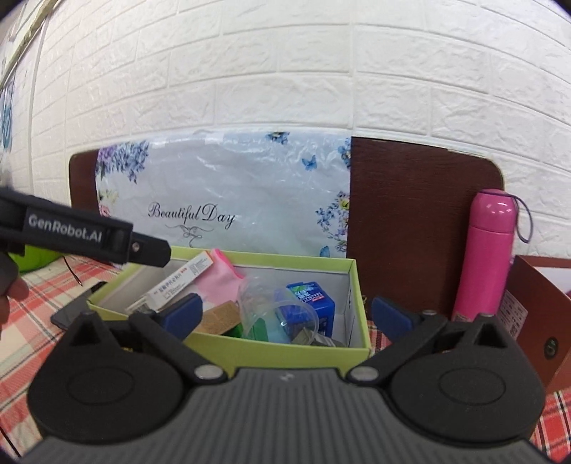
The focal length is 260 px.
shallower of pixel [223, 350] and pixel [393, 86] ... pixel [223, 350]
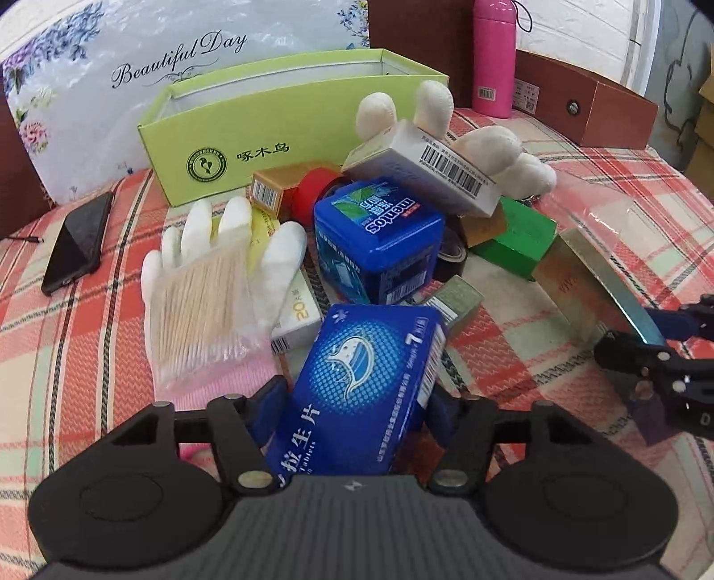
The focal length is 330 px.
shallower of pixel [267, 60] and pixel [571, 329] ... pixel [571, 329]
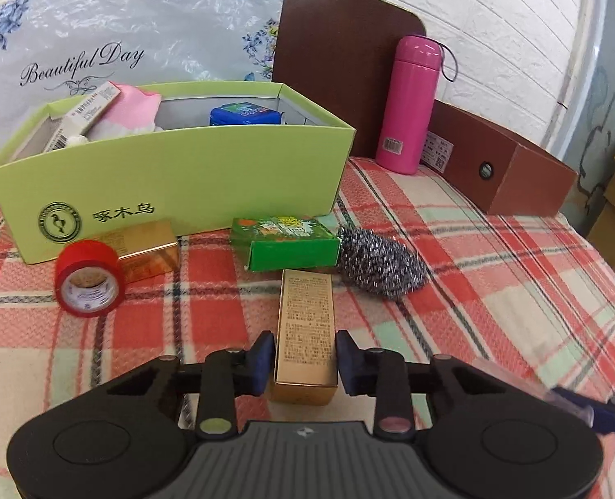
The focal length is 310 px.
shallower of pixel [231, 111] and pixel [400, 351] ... pixel [400, 351]
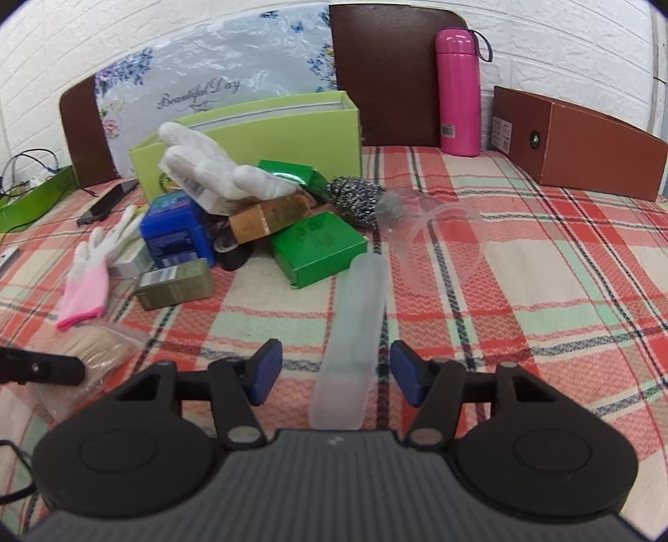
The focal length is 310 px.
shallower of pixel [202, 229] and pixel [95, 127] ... pixel [202, 229]
